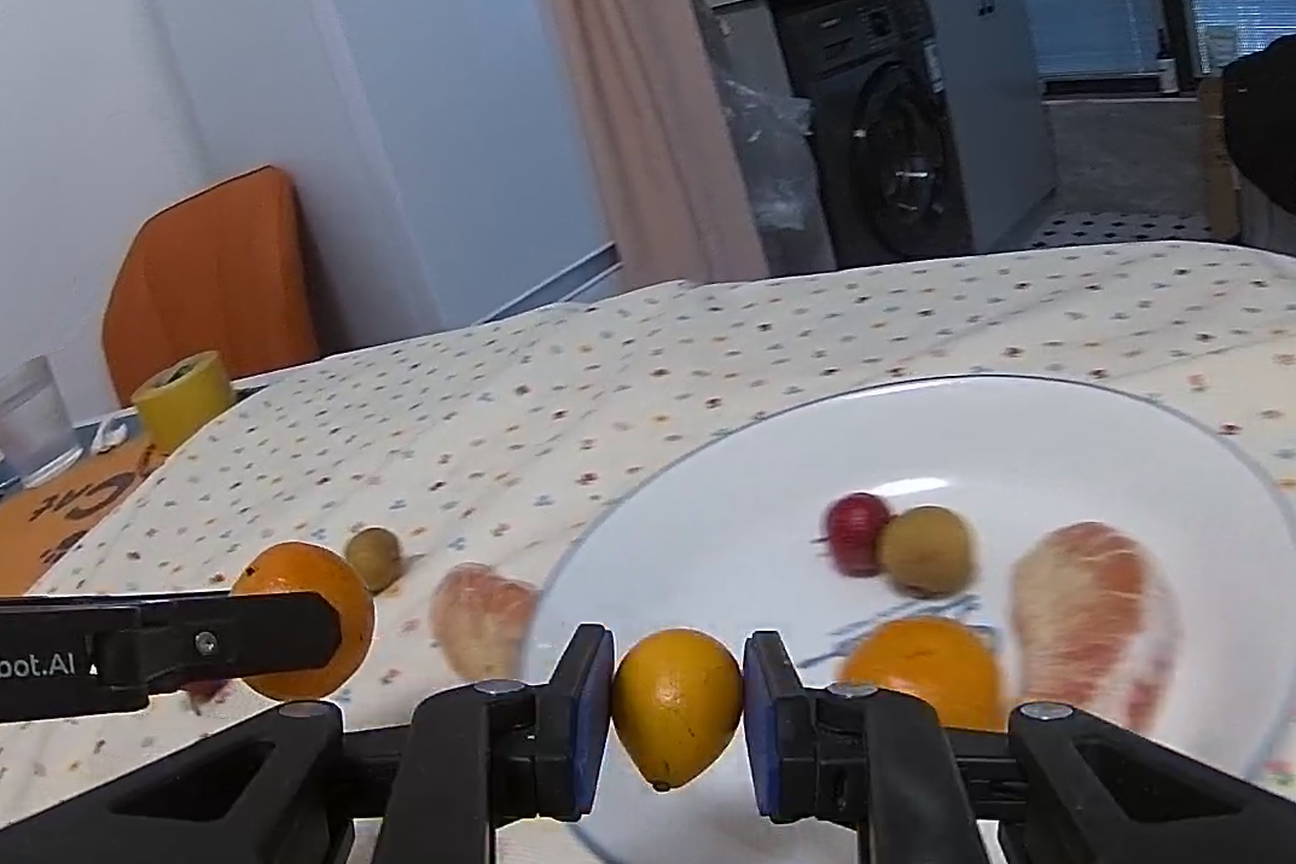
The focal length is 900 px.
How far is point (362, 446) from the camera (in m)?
0.50
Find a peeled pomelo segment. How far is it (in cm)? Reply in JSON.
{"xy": [1097, 625], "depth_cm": 20.3}
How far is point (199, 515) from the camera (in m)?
0.48
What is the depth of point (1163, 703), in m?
0.19
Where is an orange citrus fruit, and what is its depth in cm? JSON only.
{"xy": [943, 662], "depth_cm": 19.4}
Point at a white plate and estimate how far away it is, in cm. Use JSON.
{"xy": [715, 549], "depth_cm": 29.1}
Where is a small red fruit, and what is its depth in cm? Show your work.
Position in the image: (855, 521)
Endpoints: (844, 573), (864, 493)
Apparent size = √((864 - 844)² + (573 - 493)²) = 82 px
Physical size ≈ 2.6 cm
Distance = focal length · physical size / apparent size = 900 · 2.6 / 82 = 28.5 cm
